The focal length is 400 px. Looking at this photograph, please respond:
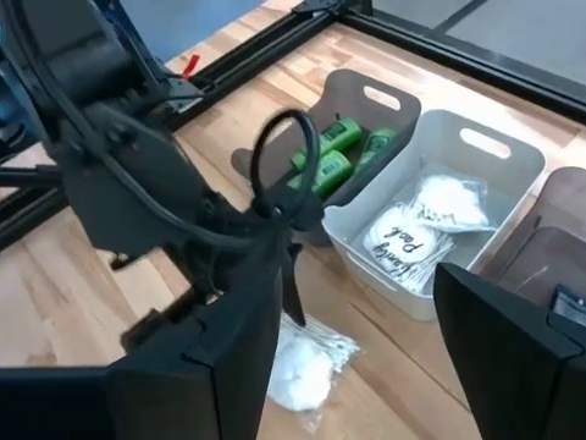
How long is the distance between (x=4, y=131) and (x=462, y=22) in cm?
246.5

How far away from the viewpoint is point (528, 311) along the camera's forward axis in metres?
0.075

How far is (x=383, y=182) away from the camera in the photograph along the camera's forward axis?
1.399 feet

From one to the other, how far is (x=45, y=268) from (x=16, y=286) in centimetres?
3.9

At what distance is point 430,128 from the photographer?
0.430 m

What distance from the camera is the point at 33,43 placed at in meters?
0.232

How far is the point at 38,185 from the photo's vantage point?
0.553m

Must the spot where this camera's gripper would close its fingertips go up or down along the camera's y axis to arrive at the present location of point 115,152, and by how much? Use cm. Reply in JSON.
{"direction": "up", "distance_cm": 5.2}

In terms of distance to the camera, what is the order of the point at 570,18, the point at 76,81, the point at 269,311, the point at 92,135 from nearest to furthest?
the point at 269,311, the point at 92,135, the point at 76,81, the point at 570,18

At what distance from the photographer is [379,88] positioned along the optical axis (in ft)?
1.544

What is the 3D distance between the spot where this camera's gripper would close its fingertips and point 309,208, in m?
0.228

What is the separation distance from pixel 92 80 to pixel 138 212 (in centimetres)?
9.2

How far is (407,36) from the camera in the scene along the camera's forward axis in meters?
0.623

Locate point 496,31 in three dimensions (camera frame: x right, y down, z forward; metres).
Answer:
(1.059, -0.985, 1.974)

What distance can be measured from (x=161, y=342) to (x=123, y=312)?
44.1 centimetres

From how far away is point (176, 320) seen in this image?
0.291 metres

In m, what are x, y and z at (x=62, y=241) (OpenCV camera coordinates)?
(-0.304, 0.028, 0.557)

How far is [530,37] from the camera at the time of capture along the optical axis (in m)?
1.886

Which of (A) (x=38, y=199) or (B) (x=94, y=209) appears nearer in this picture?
(B) (x=94, y=209)

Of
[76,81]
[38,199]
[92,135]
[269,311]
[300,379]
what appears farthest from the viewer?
[38,199]

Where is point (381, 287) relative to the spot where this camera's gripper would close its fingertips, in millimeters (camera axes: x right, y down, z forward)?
(64, 46, 266)

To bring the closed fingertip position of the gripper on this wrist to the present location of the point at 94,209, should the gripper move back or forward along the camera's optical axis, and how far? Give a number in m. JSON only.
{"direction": "forward", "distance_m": 0.102}

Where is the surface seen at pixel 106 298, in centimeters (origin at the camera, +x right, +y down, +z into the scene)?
(-21.5, 9.2, 48.4)

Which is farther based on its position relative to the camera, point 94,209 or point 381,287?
point 381,287

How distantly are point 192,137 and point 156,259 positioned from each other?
0.210 metres

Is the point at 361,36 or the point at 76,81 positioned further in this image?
the point at 361,36

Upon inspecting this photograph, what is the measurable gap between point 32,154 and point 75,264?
27.5 cm
